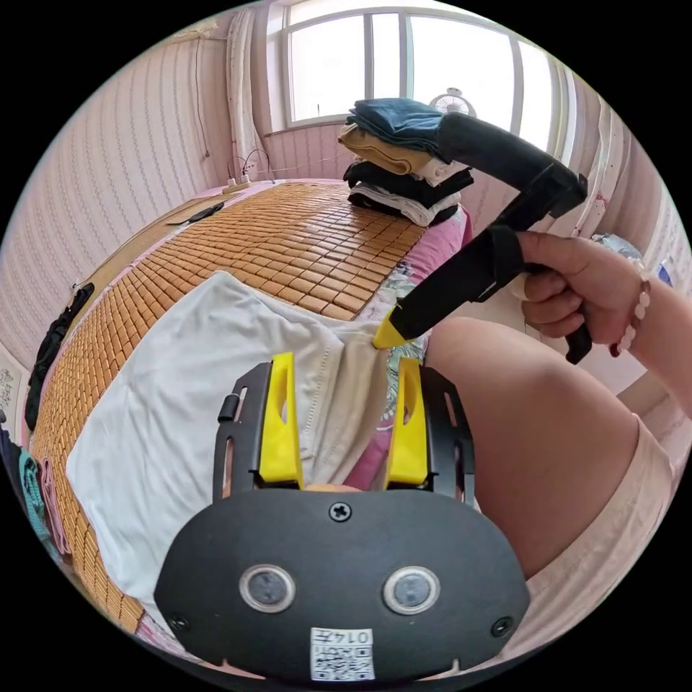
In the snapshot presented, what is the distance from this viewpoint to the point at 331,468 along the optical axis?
0.542 ft

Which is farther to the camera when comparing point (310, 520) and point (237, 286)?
point (237, 286)

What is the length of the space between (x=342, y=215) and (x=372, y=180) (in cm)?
12.8

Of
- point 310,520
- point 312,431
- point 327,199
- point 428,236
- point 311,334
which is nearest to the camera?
point 310,520

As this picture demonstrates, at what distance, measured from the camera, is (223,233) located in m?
0.47

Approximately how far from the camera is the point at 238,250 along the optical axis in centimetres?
39.0

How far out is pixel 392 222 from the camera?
44.2 cm

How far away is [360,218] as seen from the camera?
18.05 inches

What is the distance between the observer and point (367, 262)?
1.096 ft

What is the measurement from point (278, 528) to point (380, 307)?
0.27m

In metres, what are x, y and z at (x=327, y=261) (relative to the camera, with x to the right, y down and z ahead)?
(-0.038, -0.162, 0.336)

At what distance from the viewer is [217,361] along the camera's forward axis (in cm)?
21.6

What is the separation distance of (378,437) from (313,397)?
0.08 metres

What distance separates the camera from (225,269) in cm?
34.2

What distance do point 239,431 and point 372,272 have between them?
0.30 m

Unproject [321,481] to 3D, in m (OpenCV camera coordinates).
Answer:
(-0.024, 0.115, 0.159)

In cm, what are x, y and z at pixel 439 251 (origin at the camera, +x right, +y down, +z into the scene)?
(19.3, -21.5, 37.6)

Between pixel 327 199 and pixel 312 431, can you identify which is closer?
pixel 312 431

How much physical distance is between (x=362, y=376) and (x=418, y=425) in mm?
129

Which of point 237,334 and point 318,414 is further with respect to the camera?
point 237,334

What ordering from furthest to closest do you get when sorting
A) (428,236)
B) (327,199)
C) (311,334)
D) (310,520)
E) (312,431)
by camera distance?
(327,199) > (428,236) > (311,334) > (312,431) > (310,520)

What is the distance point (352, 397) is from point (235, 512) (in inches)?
6.36

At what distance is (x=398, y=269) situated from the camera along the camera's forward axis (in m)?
0.33
